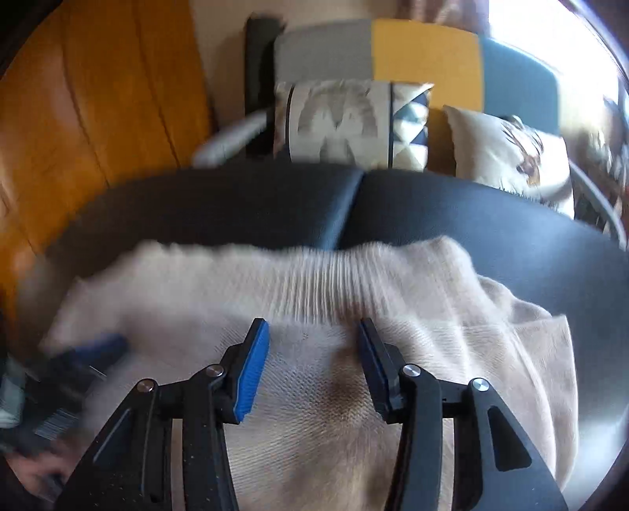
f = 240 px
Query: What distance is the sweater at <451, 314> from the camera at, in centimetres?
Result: 13.2 cm
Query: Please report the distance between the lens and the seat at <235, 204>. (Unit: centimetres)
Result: 31.5 cm
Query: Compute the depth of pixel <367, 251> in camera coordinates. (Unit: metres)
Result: 0.184 m
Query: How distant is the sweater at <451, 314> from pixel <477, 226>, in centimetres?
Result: 17.0 cm
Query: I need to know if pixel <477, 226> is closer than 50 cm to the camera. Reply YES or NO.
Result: YES
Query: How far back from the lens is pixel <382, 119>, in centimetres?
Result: 58.9 cm
